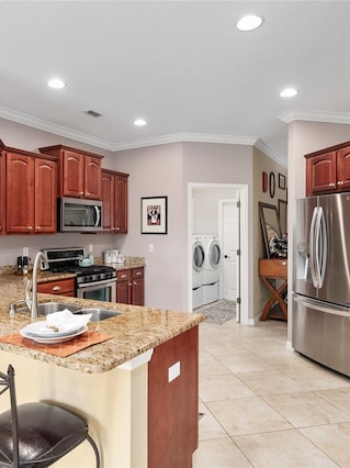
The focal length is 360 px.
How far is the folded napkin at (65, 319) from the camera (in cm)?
159.8
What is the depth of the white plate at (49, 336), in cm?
150.0
